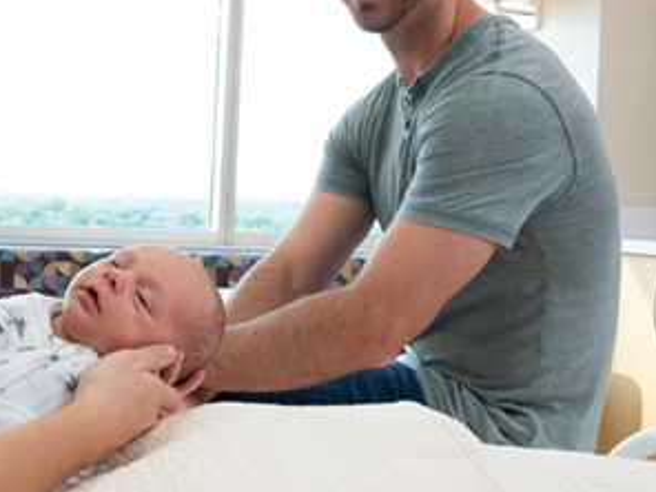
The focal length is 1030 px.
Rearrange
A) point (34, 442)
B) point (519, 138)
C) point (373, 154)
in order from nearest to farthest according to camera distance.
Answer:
point (34, 442) → point (519, 138) → point (373, 154)

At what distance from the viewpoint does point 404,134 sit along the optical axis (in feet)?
6.08

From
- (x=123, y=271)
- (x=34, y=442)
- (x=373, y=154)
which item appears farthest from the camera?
(x=373, y=154)

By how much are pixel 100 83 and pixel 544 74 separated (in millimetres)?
2658

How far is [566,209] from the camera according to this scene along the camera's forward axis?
1640 mm

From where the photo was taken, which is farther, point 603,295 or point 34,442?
point 603,295

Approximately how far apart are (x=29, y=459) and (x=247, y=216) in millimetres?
3378

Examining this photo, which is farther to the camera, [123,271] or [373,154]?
[373,154]

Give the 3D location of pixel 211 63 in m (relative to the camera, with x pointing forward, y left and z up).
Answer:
(4.17, 0.48, 0.74)

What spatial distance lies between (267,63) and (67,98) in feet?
2.77

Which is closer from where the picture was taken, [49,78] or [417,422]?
[417,422]

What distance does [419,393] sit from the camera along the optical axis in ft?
5.68

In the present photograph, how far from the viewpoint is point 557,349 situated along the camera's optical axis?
164cm

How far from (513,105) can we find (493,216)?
0.58 feet

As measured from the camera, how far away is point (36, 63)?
3840mm

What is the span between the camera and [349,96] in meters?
4.41

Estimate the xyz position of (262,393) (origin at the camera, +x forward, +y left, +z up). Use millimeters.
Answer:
(1690, 110, -242)

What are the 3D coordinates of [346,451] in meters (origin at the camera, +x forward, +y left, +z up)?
(0.92, -0.01, -0.18)

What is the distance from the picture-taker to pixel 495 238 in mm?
1528

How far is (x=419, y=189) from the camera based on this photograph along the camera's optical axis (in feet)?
5.15

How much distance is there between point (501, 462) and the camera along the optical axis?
958 mm

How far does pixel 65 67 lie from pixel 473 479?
10.8 feet

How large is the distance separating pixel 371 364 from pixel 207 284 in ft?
1.05
